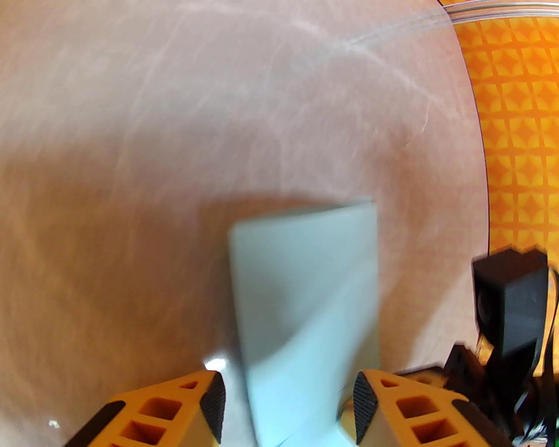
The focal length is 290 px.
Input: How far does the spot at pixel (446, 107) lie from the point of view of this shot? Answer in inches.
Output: Its depth is about 10in.
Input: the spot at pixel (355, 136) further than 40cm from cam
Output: no
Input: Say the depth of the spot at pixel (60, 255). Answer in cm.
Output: The camera is 6cm from the spot at pixel (60, 255).
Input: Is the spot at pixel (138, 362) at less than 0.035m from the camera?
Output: no
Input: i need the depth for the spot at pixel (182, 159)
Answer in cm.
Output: 9cm, roughly.
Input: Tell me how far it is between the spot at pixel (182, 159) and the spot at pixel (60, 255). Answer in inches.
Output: Roughly 2in.
